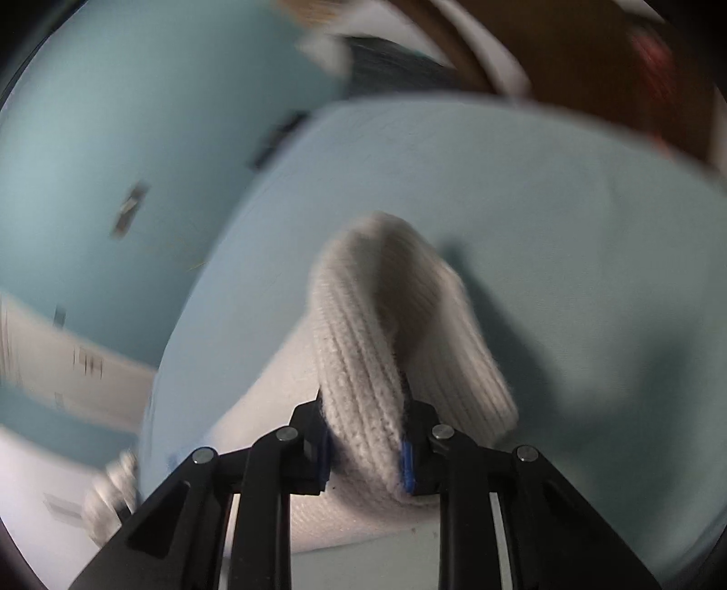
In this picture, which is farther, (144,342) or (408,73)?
(144,342)

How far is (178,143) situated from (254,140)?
48.1 centimetres

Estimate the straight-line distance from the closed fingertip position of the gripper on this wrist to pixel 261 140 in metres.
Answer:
1.776

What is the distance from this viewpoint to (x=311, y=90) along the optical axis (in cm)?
135.4

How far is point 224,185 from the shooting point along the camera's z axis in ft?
4.665

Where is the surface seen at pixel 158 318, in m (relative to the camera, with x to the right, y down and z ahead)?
(-1.423, 0.055, 1.556)

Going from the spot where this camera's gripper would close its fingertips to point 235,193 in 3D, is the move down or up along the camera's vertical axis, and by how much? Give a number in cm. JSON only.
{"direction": "up", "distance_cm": 75.9}

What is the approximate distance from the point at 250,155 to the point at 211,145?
258 mm

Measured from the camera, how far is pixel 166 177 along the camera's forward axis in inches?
47.52

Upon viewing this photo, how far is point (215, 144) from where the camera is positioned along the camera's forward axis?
1.266 m

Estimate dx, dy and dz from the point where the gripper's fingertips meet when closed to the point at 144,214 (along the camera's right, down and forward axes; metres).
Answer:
(-1.331, -0.622, 1.100)

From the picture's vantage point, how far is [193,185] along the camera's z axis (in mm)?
1322

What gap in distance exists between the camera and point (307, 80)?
4.293 ft

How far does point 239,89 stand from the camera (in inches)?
45.48

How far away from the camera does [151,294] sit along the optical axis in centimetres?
146.2

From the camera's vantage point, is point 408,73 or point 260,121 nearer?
point 408,73

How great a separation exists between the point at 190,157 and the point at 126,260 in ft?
2.495

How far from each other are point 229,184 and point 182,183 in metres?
0.307

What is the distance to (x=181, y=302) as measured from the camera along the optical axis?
1.598m

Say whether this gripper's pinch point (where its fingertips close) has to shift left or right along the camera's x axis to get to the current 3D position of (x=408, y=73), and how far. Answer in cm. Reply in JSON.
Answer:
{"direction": "right", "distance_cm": 18.2}

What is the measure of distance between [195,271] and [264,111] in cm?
110.7

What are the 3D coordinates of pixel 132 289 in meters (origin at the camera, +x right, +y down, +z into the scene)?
(-1.530, -0.143, 1.371)

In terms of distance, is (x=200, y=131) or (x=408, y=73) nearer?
(x=408, y=73)

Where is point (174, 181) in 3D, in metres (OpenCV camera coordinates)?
(-1.124, -0.771, 1.245)

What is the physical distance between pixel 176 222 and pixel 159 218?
12.0cm
